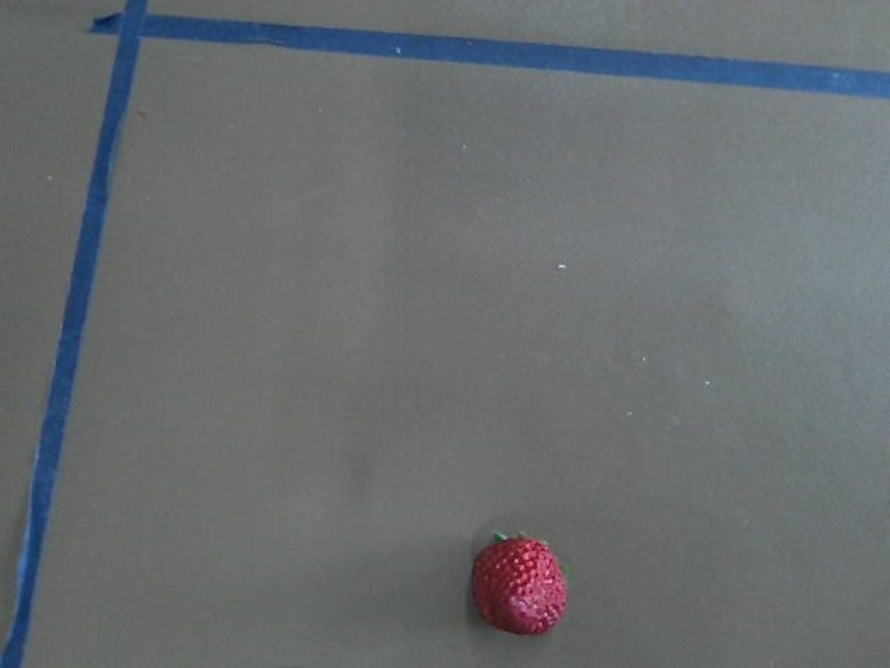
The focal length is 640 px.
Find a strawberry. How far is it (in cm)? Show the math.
Pixel: (518, 574)
Opposite edges: (519, 536), (519, 633)
Apparent span = 633 - 536 = 97 px
Real span ≈ 3.0 cm
Distance from the camera = focal length · real span / apparent span = 640 · 3.0 / 97 = 19.8 cm
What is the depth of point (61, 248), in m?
0.259
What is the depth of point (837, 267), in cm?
23.1
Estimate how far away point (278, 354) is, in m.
0.247
